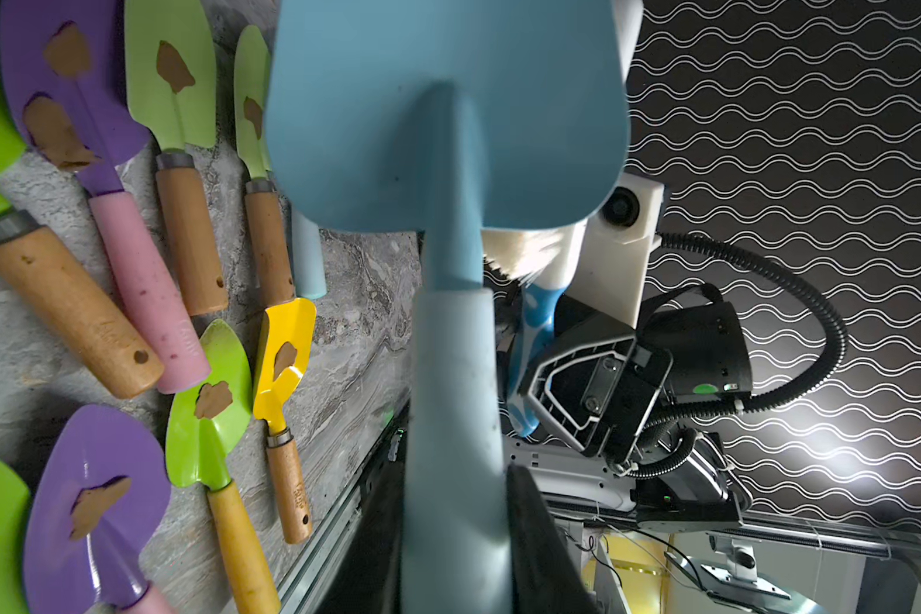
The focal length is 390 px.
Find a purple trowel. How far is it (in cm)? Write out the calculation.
Location: (100, 504)
Endpoints: (25, 540), (161, 518)
Apparent size = sqrt((161 - 25)^2 + (540 - 518)^2) = 138 px
Physical size: about 6.9 cm
Depth = focal length * physical size / apparent size = 390 * 6.9 / 138 = 19.5 cm
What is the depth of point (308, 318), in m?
0.34
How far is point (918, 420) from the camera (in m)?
0.70
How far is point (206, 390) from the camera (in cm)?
26.0
